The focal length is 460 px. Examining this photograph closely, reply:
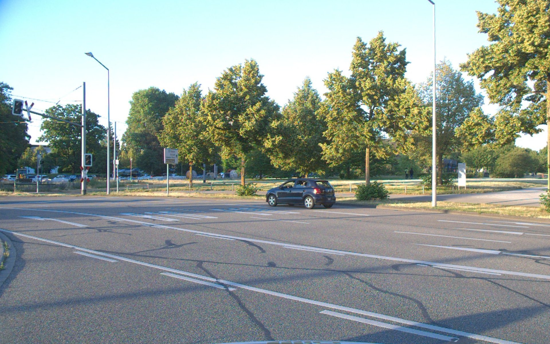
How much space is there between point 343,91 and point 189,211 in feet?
34.2

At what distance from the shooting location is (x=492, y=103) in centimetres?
2168

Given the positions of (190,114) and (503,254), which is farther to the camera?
(190,114)

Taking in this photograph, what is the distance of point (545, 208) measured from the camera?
19286 millimetres

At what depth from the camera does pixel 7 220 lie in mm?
15445

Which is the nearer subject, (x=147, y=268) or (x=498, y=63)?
(x=147, y=268)

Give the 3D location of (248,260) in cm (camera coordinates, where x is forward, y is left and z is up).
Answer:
(832, 55, -157)

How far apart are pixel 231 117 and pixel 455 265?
26224 mm

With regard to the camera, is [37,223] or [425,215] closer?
[37,223]

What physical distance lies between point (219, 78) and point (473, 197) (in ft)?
61.7

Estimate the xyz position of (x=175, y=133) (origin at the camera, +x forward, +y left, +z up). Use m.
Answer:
(45.43, 10.23, 3.38)

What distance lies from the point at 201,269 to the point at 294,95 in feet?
111

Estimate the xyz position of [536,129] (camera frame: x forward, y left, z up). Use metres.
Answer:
(20.68, -11.51, 1.71)

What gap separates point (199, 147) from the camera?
4528 cm

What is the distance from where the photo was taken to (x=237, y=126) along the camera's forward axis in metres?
32.5

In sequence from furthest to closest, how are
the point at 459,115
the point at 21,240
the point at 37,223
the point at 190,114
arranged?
the point at 190,114 → the point at 459,115 → the point at 37,223 → the point at 21,240

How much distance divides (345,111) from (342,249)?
16963 millimetres

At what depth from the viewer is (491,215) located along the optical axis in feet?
62.4

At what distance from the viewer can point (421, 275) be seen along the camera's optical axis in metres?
7.35

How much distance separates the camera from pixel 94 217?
1685cm

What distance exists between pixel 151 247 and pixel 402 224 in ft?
28.2

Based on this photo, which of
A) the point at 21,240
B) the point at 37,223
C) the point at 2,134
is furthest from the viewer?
the point at 2,134

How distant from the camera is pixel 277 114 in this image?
33.3 metres
